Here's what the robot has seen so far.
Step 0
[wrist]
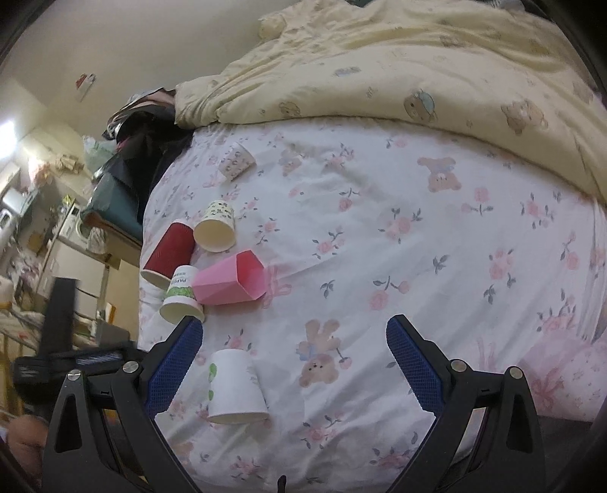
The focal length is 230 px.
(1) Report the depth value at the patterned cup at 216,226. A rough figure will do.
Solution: 35 cm
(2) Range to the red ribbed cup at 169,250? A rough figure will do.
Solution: 39 cm
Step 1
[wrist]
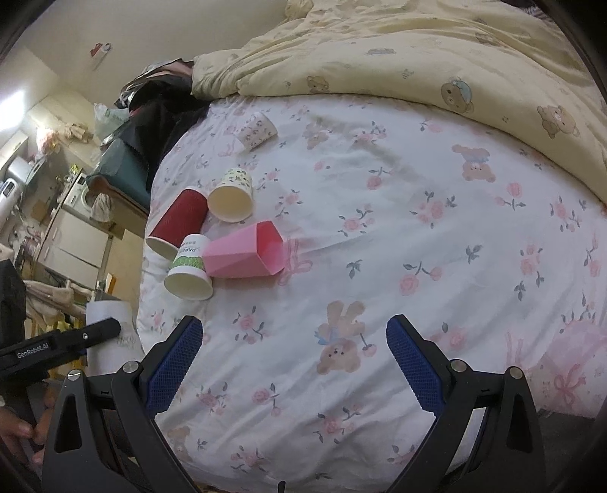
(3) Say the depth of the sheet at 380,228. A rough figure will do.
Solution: 25 cm
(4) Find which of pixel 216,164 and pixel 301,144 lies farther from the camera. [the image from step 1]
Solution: pixel 216,164
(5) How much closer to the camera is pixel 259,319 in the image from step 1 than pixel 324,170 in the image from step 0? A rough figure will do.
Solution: 8 cm
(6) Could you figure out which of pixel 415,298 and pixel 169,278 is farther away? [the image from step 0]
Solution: pixel 169,278
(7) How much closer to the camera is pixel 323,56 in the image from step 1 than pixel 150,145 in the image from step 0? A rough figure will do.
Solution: 48 cm
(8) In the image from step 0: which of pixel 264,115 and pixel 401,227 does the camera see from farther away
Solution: pixel 264,115
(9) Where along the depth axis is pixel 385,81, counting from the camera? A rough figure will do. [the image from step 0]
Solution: 27 cm
